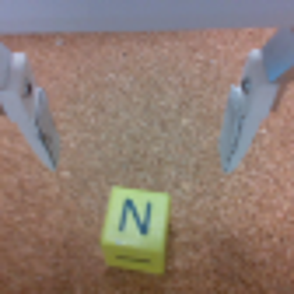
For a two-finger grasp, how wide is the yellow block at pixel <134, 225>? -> Around 3.2 centimeters.
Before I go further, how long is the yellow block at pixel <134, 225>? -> Around 4.7 centimeters.
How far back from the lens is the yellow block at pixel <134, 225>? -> Around 20.2 centimeters.
